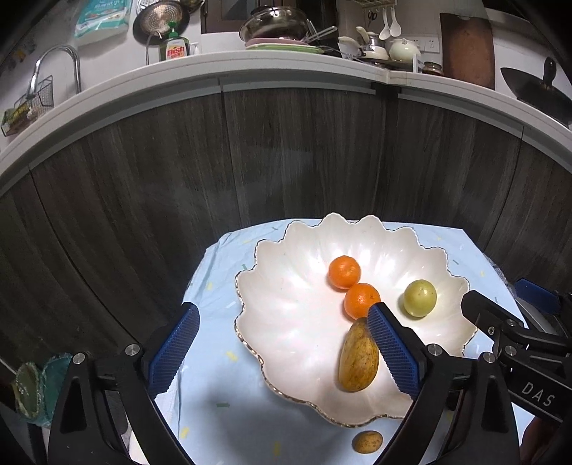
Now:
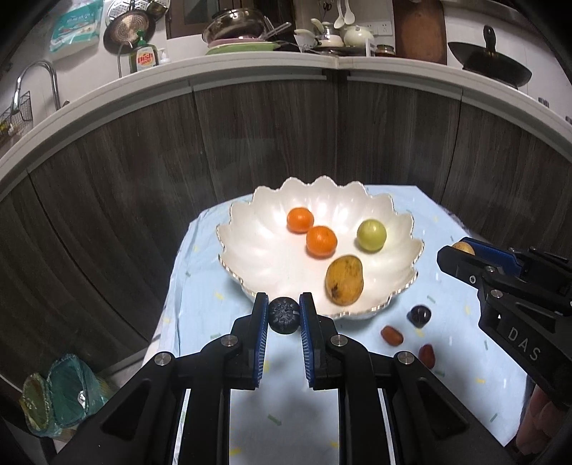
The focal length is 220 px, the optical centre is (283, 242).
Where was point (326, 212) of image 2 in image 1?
[370, 260]
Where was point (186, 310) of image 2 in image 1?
[191, 366]
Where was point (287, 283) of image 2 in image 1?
[315, 354]
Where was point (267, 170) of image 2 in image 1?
[302, 192]
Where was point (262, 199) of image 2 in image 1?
[295, 237]
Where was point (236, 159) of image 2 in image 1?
[267, 177]
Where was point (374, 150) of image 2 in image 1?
[421, 181]
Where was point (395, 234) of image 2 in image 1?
[447, 300]
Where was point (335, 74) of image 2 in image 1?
[385, 89]
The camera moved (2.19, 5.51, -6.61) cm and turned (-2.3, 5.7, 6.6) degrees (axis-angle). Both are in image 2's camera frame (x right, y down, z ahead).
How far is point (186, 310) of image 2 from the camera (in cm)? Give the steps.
Same point in image 1: (191, 366)
Lens distortion: too large to triangulate
Depth: about 26.8 cm
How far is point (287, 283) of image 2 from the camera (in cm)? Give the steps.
Same point in image 1: (315, 354)
Lens distortion: too large to triangulate
Depth: about 29.3 cm
